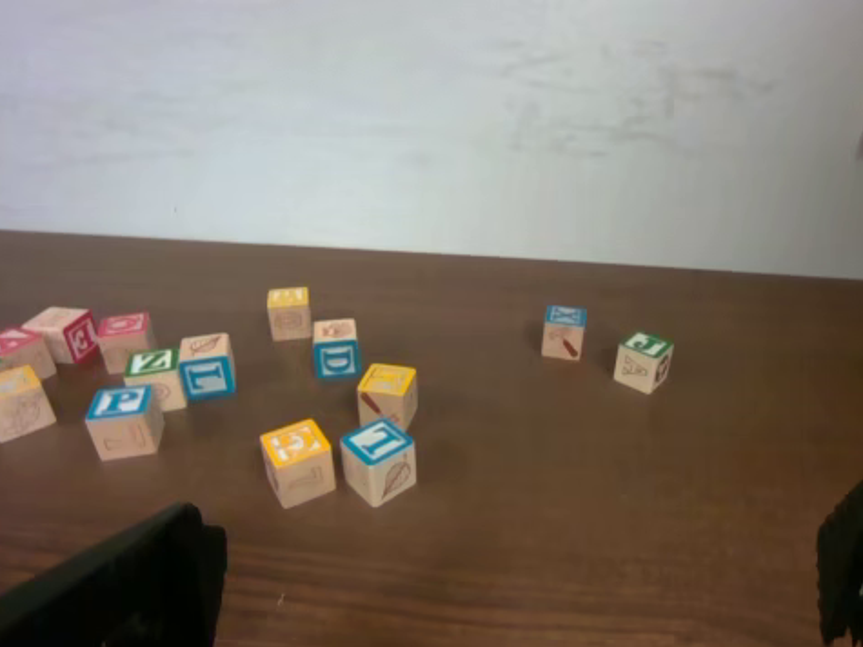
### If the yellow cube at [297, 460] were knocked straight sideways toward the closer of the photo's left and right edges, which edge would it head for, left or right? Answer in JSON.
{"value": "left"}

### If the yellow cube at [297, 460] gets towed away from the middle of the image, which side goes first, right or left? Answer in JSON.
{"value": "left"}

